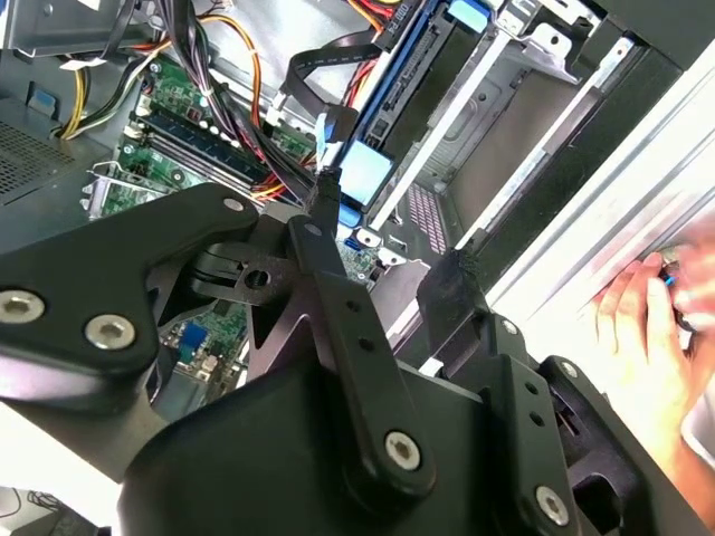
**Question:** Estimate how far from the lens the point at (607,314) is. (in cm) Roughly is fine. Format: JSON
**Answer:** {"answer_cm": 40}

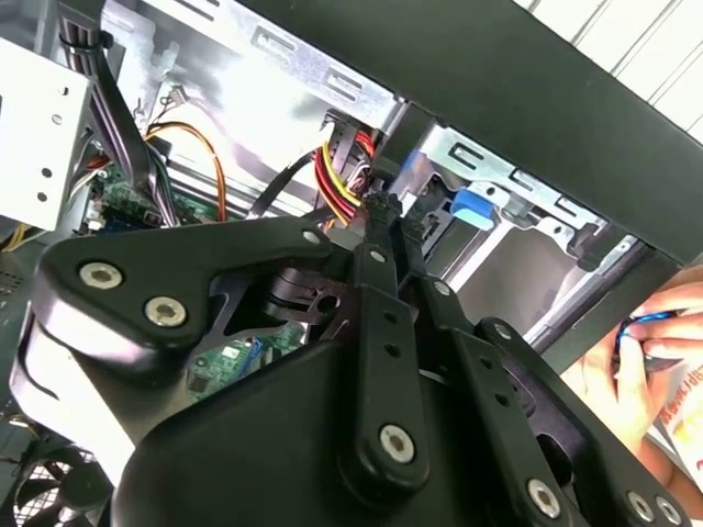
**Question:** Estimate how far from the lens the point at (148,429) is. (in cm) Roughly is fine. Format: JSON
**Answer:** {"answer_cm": 6}

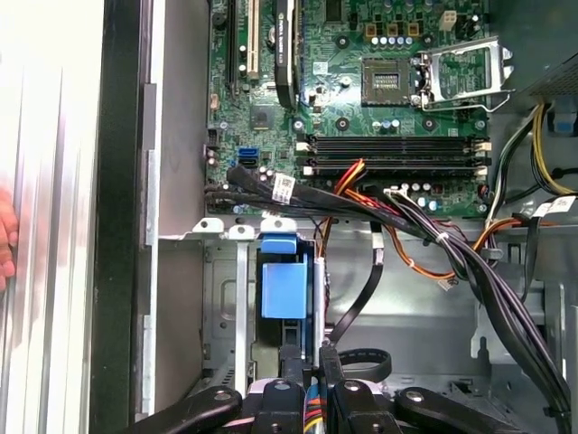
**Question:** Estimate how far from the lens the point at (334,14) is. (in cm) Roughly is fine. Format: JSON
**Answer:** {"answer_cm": 32}

